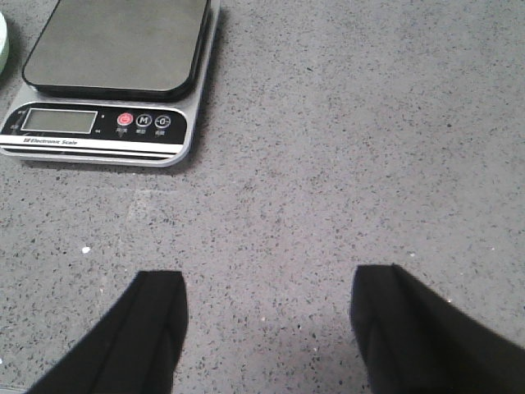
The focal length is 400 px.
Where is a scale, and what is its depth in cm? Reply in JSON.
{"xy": [113, 74], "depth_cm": 31.8}
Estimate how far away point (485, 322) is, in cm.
24.9
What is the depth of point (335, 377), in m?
0.235
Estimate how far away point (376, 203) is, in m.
0.294
